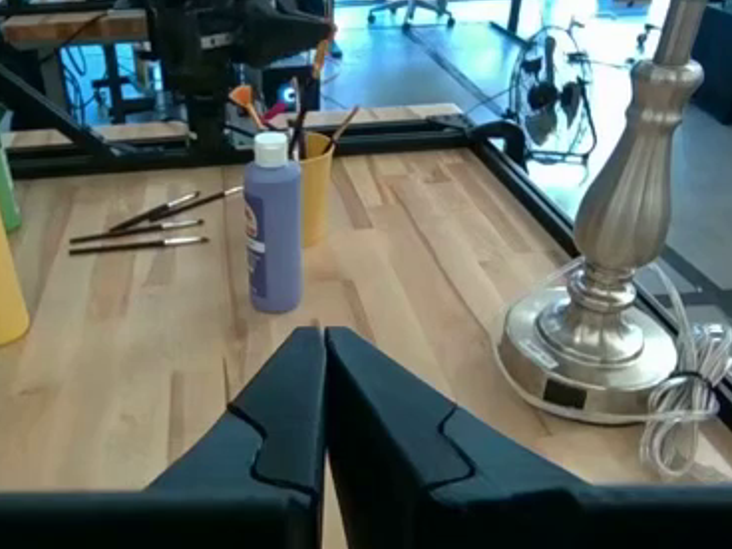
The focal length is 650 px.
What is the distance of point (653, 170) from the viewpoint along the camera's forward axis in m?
0.44

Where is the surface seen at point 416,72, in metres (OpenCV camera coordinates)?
(0.265, -1.109, 3.589)

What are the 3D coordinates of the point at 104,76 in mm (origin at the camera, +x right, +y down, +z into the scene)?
(-1142, -866, 2673)

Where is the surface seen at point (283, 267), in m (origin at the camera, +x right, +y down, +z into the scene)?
(-0.075, -0.007, 0.573)

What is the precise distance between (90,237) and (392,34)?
391.0 centimetres

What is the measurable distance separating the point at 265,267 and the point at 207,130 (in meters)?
0.35

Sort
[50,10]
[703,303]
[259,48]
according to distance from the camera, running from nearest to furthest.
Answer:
[259,48], [50,10], [703,303]

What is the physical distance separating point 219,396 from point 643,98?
0.36m

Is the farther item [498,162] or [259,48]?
[498,162]

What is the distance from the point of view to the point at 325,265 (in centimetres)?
66.5

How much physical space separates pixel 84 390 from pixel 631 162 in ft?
1.42

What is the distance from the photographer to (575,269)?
0.52 m

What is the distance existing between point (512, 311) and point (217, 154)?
479mm

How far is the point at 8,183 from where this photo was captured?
2.202ft

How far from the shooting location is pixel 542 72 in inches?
107.42

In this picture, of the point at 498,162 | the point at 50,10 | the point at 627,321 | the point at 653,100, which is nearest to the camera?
the point at 653,100

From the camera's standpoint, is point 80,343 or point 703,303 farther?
point 703,303

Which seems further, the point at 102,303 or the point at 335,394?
the point at 102,303

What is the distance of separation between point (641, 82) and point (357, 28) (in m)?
4.14

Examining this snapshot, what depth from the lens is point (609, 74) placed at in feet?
11.84

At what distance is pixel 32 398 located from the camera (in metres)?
0.48

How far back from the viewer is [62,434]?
1.499ft

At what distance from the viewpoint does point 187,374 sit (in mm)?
519
